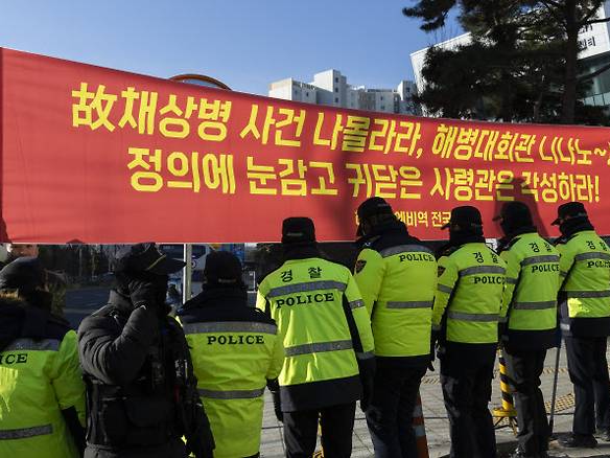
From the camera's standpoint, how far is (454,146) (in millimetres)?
5774

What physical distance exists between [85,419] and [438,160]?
163 inches

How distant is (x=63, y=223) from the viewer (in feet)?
13.3

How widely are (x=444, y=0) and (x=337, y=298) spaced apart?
14.3 meters

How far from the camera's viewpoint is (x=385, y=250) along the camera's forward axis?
3.97 metres

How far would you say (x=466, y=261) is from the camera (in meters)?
4.35

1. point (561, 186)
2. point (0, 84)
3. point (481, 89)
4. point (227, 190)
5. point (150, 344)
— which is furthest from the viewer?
point (481, 89)

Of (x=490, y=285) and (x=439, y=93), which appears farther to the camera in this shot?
(x=439, y=93)

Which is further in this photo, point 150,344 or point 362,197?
point 362,197

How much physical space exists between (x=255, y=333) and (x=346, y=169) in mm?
2606

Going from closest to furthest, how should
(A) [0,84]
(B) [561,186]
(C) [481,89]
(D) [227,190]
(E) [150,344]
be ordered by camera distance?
(E) [150,344], (A) [0,84], (D) [227,190], (B) [561,186], (C) [481,89]

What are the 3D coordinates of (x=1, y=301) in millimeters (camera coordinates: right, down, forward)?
(-1332, 319, 2535)

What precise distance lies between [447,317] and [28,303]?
118 inches

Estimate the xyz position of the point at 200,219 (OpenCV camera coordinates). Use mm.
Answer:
(-817, -77, 4483)

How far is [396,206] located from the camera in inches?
211

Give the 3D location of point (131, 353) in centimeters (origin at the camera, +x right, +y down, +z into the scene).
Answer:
(-65, 46, 214)

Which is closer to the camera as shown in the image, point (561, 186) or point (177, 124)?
point (177, 124)

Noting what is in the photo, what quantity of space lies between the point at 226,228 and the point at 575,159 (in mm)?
4068

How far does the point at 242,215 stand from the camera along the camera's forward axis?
15.4 ft

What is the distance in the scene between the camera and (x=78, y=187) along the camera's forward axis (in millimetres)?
4090

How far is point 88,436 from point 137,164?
234 centimetres

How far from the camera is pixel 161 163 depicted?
4.37 m

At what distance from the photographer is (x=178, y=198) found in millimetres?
4406
